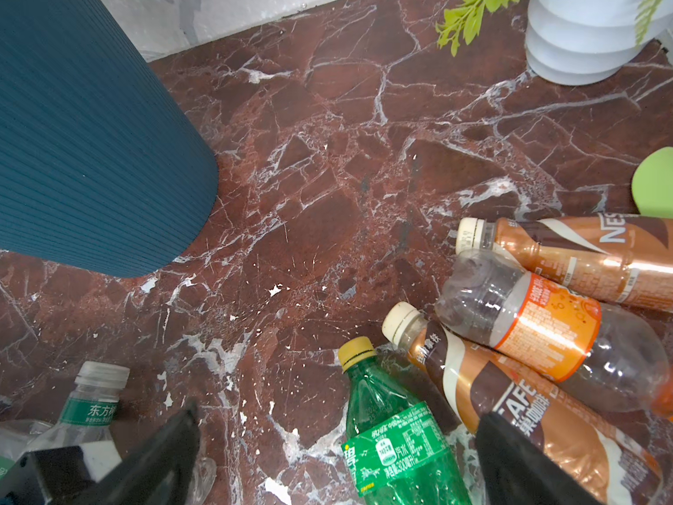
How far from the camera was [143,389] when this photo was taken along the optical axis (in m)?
0.299

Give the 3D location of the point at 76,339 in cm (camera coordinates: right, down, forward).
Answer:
(-29.9, 9.3, 33.8)

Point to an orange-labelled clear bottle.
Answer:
(561, 326)

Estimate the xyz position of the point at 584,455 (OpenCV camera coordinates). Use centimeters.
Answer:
(13.3, 10.1, 15.9)

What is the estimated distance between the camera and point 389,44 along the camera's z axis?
0.377m

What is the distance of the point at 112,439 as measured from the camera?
28.9cm

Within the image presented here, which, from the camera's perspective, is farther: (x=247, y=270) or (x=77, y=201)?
(x=247, y=270)

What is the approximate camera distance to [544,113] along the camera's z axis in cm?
29.8

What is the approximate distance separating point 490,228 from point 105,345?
40.6cm

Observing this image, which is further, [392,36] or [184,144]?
[392,36]

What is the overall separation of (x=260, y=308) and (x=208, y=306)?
0.198 feet

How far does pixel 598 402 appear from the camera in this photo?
0.184 metres

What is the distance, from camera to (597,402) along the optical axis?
0.606 feet

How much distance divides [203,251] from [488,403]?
0.302 metres

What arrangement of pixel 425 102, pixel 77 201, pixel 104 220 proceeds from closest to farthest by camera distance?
pixel 77 201 → pixel 104 220 → pixel 425 102

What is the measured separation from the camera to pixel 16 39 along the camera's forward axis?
168 mm

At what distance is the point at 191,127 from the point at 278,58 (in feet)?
0.542

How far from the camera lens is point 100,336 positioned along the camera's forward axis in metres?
0.331

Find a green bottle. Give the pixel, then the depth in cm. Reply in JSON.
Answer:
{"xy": [401, 445], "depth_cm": 20.0}
